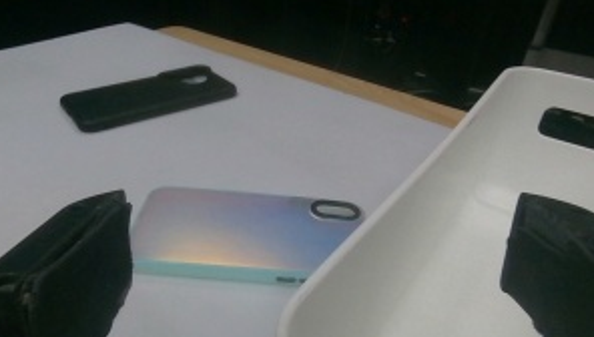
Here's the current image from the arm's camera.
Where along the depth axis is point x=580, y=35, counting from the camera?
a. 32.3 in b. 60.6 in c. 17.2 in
b
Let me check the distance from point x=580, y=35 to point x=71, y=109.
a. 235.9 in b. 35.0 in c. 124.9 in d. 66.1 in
d
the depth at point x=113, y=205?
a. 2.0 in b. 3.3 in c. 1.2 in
b
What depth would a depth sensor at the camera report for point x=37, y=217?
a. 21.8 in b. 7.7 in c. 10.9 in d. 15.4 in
c
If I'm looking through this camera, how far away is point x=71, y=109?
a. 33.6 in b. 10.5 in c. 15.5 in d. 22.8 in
c
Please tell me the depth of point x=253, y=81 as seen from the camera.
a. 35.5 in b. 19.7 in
b
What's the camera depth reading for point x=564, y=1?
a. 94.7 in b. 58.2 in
b
